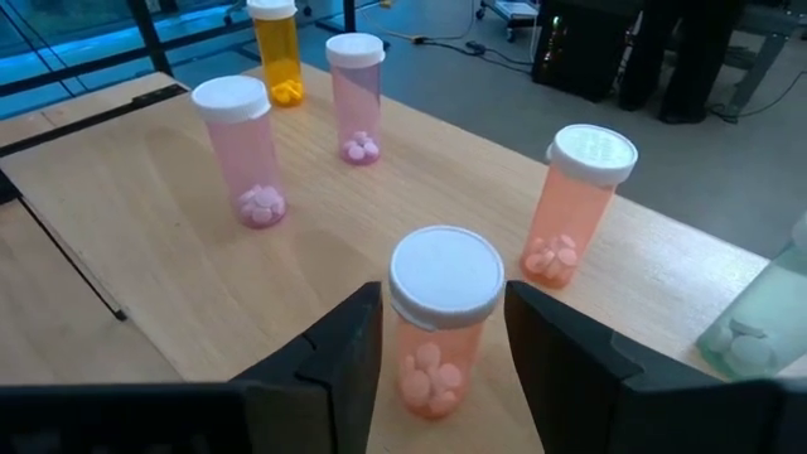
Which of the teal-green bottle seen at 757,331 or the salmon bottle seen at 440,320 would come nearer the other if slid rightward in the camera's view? the salmon bottle
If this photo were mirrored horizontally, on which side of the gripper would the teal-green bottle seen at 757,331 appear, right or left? left
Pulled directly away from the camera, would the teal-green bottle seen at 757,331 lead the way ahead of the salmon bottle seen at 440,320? yes
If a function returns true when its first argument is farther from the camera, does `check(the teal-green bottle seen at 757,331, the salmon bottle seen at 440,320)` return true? yes
